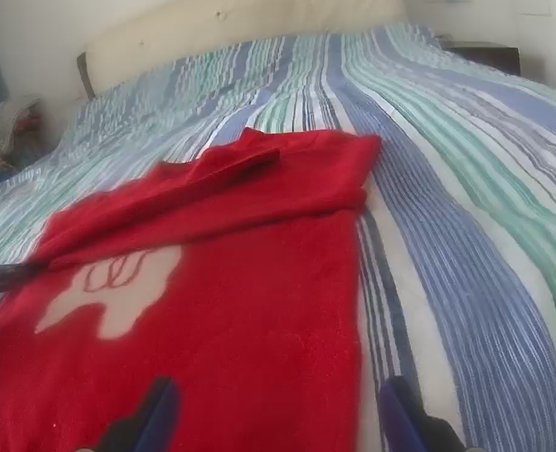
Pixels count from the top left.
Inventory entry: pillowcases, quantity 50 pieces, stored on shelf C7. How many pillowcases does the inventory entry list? 50 pieces
What is the depth value of the dark nightstand @ <491, 53> (cm)? Roughly is fine. Reply in plain English. Close to 129 cm.
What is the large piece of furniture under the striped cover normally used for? It is a bed, which is normally used for sleeping and resting.
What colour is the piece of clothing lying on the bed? The piece of clothing is red.
Distance from the cream headboard @ <247, 13> to the red sweater @ <223, 330> (cm)? Roughly is fine. Reply in plain English. About 169 cm apart.
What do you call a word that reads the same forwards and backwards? A palindrome
How far from the camera would you say the red sweater @ <223, 330> is (cm)? Roughly is fine. Reply in plain English. Somewhere near 19 cm.
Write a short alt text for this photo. A partly folded garment lies on a bed with a striped cover.
how far is the surface at <41, 187> from the striped bed @ <545, 244> in real life
Use cm. Roughly is fine. Reply in plain English. About 99 cm.
